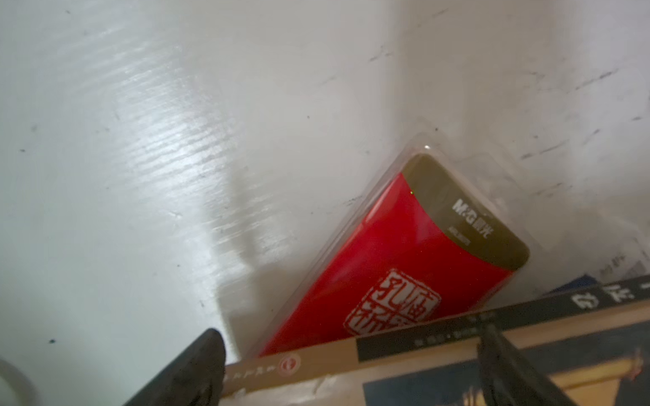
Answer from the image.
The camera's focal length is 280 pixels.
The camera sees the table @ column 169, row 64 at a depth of 0.097 m.
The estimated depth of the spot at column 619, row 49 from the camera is 0.103 m.
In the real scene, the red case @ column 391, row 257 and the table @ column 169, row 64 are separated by 0.101 m, point to point.
